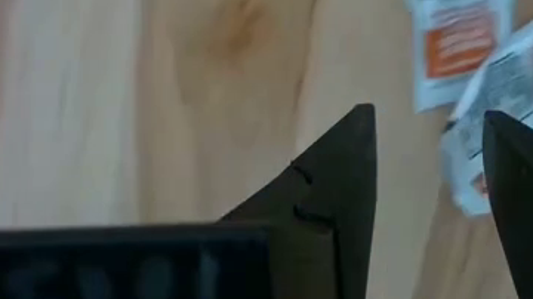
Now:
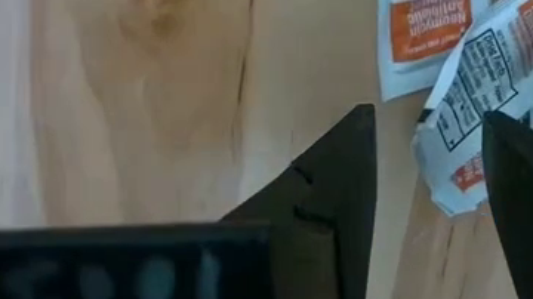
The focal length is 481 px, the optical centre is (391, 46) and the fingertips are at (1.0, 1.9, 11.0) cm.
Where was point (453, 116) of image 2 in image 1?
[474, 128]
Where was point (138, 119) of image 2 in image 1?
[214, 120]
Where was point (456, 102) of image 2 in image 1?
[477, 116]
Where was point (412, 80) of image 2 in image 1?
[440, 95]
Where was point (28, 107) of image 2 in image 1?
[132, 107]
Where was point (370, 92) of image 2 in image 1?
[404, 105]
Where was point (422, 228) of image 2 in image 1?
[444, 228]
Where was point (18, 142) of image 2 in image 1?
[122, 136]
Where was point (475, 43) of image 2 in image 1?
[498, 65]
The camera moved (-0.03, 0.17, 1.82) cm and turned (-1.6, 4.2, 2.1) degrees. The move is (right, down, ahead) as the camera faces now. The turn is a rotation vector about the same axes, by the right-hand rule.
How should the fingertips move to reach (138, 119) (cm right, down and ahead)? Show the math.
In image 1: (214, 120)
Lens distortion: small
Without the rotation = (214, 120) rotated by (1.6, -4.2, -2.1) degrees = (176, 116)
Disparity in x = 176 - 138 = 38 px
Pixels from centre = 176 - 391 = -215 px
Depth = (focal length * move right - pixels from centre * move ahead) / disparity = (481 * (-0.03) - (-215) * 1.82) / 38 = (-14.43 - (-391.3)) / 38 = 376.87 / 38 = 9.9 cm
Right of the camera = (x - centre x) * depth / focal length = (138 - 391) * 9.9 / 481 = -5.2 cm
Down from the camera = (y - centre y) * depth / focal length = (119 - 46) * 9.9 / 481 = 1.5 cm
Offset = (right, down, depth) - fingertips = (-5.2, 1.5, 9.9) - (1.0, 1.9, 11.0) = (-6.2, -0.4, -1.1) cm
Between the fingers? no
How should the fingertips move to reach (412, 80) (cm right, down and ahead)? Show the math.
In image 1: (440, 95)
Lens distortion: small
Without the rotation = (440, 95) rotated by (1.6, -4.2, -2.1) degrees = (406, 80)
Disparity in x = 406 - 412 = -6 px, too small to triangulate
Depth by eye ≈ 11.7 cm
Right of the camera = (x - centre x) * depth / focal length = (412 - 391) * 11.7 / 481 = 0.5 cm
Down from the camera = (y - centre y) * depth / focal length = (80 - 46) * 11.7 / 481 = 0.8 cm
Offset = (right, down, depth) - fingertips = (0.5, 0.8, 11.7) - (1.0, 1.9, 11.0) = (-0.5, -1.1, 0.7) cm
Between the fingers? maybe
